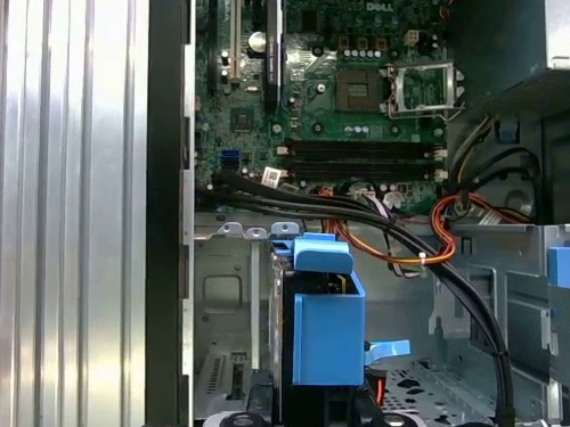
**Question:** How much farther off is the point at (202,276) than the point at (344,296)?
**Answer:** around 30.4 cm

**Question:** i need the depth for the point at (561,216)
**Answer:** around 42.7 cm

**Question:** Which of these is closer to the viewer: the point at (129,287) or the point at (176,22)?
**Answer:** the point at (176,22)

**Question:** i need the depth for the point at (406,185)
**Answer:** around 42.9 cm

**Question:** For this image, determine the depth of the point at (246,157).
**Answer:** around 41.9 cm

